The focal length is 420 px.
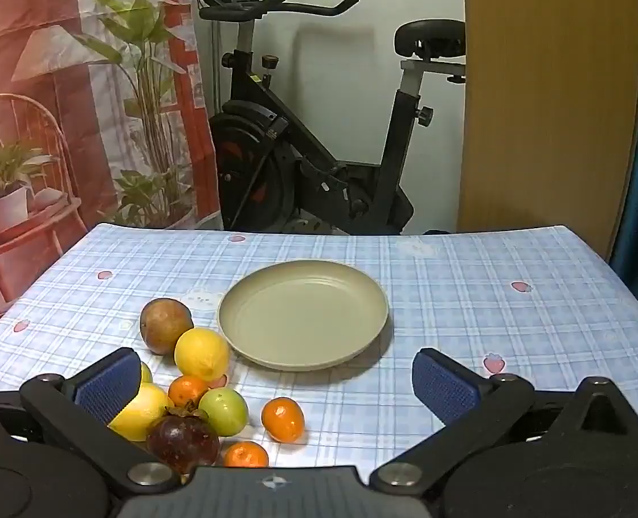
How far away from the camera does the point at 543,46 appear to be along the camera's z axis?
0.549 m

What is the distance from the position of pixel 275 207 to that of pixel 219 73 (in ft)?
2.084

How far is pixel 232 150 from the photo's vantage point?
1.418m

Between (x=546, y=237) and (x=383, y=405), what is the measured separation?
1.451 ft

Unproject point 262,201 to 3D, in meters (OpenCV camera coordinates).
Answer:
(-0.197, -0.202, 1.474)

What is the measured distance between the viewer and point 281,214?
146.5 centimetres

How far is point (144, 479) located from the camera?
54 mm

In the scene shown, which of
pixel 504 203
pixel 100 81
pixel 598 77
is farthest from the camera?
pixel 100 81

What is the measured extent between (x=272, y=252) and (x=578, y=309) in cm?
44.9

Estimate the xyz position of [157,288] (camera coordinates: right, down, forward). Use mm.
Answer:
(-225, 42, 568)

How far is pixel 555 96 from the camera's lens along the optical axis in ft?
1.902

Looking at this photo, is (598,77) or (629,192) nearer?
(598,77)

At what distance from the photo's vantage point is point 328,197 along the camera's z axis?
134.2 centimetres

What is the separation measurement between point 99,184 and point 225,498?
1171 millimetres

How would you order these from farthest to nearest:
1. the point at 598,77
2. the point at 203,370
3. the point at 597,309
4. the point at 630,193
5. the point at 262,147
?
the point at 262,147 > the point at 630,193 > the point at 598,77 > the point at 597,309 > the point at 203,370

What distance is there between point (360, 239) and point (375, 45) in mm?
924

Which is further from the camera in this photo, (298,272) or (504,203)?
(504,203)

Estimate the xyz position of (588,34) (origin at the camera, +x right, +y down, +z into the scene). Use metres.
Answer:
(0.432, -0.339, 0.496)

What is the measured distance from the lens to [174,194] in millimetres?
1261

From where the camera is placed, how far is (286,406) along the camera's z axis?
1.165ft

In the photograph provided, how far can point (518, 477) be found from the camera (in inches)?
2.07

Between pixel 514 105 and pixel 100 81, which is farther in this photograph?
pixel 100 81

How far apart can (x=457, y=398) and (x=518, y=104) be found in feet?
2.183
